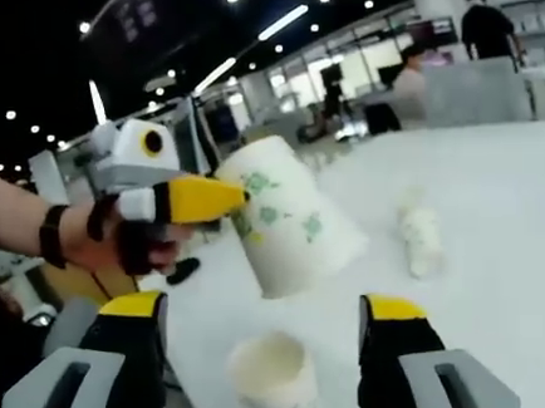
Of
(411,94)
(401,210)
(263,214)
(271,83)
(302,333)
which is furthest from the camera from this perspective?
(271,83)

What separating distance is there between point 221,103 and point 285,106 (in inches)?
54.22

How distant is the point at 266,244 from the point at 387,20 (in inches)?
233.09

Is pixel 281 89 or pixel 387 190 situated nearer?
pixel 387 190

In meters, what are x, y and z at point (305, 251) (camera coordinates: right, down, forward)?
(0.020, 0.028, 0.155)

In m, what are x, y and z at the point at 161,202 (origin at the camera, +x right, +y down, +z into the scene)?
(-0.059, 0.000, 0.134)

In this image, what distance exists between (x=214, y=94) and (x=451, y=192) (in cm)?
570.3

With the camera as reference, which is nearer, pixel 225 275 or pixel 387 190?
pixel 225 275

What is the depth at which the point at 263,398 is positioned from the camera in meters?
0.168

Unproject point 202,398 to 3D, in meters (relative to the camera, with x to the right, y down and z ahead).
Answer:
(-0.084, 0.251, 0.265)

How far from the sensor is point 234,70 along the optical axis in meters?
5.215

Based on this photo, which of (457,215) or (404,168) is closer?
(457,215)

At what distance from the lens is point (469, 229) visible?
0.373 metres

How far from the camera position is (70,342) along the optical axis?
0.738ft

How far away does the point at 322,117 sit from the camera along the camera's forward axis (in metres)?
5.388

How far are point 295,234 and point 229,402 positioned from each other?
0.251 meters

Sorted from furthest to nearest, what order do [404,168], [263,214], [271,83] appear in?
1. [271,83]
2. [404,168]
3. [263,214]

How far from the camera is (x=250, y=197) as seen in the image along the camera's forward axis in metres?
0.163

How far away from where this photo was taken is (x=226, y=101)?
534.4 cm

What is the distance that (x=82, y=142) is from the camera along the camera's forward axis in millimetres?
4795

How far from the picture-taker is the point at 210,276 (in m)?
0.560

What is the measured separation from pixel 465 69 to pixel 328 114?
4701 mm

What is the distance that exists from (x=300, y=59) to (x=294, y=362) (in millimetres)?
5876
